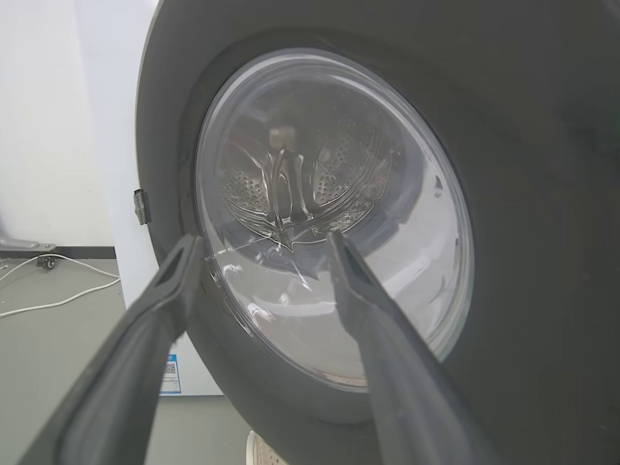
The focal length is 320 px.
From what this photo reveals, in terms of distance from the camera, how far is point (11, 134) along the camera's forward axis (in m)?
0.84

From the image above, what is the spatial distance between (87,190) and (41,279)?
0.34 meters

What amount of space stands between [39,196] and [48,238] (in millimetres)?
161

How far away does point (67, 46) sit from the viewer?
30.25 inches

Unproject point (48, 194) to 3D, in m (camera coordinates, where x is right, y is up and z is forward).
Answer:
(-0.871, 0.125, 0.945)

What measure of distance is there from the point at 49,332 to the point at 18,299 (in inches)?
8.73

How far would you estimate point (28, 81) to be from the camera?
0.79 metres

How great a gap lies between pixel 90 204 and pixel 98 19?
0.84 m

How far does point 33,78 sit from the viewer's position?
2.584ft

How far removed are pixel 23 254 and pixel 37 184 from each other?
276 millimetres

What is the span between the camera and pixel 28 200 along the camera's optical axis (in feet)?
3.09

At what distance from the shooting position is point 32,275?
3.116 feet

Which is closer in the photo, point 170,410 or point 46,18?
point 170,410

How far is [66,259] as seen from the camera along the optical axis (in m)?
1.04

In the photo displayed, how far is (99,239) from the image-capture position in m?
1.05

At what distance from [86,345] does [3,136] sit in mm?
705

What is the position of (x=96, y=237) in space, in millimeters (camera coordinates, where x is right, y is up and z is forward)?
(-758, -18, 1043)

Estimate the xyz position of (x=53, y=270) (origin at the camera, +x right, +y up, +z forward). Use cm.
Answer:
(-88.2, -13.5, 98.7)

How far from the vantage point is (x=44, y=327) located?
768 mm
